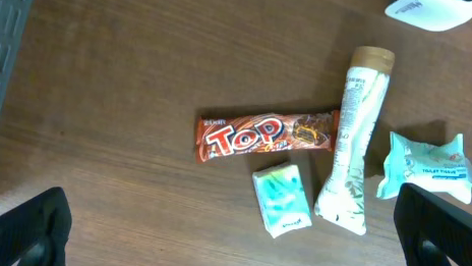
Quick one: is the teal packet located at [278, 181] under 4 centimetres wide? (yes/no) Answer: No
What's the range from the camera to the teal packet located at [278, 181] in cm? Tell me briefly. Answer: Maybe 38.8 centimetres.
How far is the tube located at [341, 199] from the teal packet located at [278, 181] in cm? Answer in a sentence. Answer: They're about 7.5 centimetres apart.
